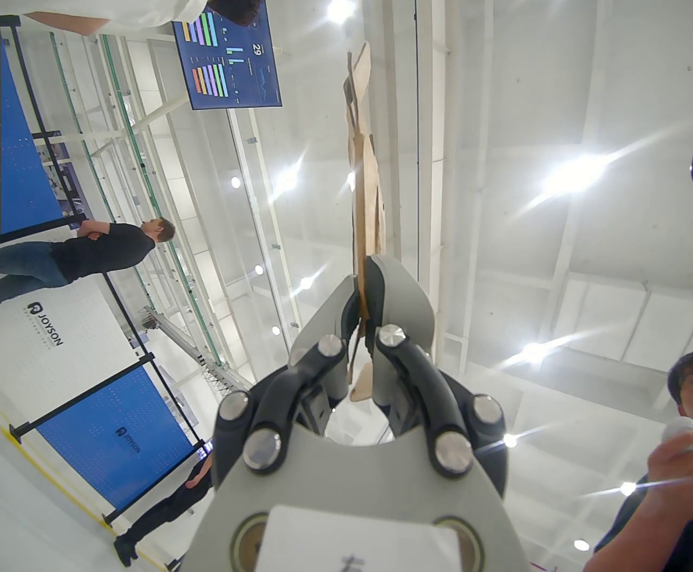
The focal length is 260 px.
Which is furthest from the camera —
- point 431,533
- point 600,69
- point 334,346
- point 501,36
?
point 501,36

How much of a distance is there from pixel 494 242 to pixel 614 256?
1413 mm

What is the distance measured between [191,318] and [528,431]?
6.17 metres

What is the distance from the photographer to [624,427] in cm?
306.7

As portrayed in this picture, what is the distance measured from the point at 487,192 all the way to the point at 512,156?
529 millimetres

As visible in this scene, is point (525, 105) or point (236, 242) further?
point (236, 242)

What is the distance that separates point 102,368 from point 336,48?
15.285ft

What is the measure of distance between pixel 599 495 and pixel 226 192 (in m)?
7.50

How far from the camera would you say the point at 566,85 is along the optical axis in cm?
278.3

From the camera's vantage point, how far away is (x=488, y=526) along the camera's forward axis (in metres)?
0.05

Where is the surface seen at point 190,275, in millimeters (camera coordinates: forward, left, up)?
(4743, 3022, -97)

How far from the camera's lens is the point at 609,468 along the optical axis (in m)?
3.22

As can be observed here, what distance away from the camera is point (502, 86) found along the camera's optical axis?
3101 millimetres

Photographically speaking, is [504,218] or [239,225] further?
[239,225]

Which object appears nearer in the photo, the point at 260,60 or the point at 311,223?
the point at 260,60

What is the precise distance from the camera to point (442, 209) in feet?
13.41

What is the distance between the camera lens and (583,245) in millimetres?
3304

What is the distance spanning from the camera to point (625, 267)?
10.324ft

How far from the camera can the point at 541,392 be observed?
3665 millimetres

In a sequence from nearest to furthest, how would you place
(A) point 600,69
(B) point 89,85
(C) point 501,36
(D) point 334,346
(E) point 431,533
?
(E) point 431,533 → (D) point 334,346 → (A) point 600,69 → (C) point 501,36 → (B) point 89,85

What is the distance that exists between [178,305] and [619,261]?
22.782 feet

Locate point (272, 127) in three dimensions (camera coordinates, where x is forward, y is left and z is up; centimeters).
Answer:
(415.1, 129.2, 233.8)

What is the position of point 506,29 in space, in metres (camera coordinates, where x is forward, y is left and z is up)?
(2.860, -1.805, 2.822)
